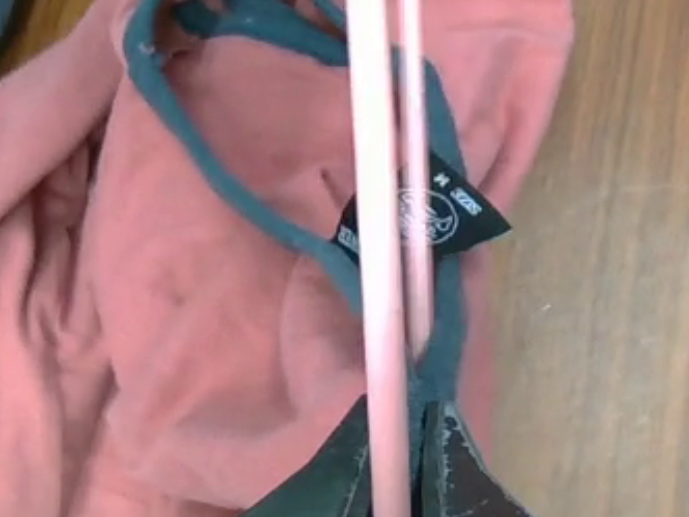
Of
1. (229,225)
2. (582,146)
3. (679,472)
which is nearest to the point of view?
(229,225)

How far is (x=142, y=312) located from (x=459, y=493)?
20.9cm

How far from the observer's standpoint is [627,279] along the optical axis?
315 millimetres

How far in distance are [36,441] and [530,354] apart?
0.596 ft

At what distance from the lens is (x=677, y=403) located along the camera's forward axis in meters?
0.302

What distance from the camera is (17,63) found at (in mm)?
376

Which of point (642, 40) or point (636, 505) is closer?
point (636, 505)

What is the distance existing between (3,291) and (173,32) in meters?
0.111

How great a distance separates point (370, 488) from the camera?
99mm

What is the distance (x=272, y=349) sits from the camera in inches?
10.32

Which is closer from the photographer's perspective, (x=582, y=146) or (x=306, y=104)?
(x=306, y=104)

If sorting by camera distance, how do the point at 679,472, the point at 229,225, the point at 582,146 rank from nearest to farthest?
the point at 229,225 → the point at 679,472 → the point at 582,146

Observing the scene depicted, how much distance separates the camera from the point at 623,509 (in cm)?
29.7

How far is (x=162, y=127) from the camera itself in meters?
0.296

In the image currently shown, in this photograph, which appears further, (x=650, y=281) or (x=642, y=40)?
(x=642, y=40)

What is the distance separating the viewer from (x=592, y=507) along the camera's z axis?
0.299m

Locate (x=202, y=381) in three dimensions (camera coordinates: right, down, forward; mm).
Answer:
(-44, 39, 264)

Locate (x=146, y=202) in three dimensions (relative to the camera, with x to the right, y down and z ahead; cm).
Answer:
(-6.8, -1.9, 29.4)

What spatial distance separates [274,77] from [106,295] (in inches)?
3.79

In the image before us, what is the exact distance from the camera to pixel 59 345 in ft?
0.965

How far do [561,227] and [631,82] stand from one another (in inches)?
2.80

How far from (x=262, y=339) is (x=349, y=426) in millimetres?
144

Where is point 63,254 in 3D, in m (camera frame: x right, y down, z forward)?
(-0.100, -0.001, 0.307)
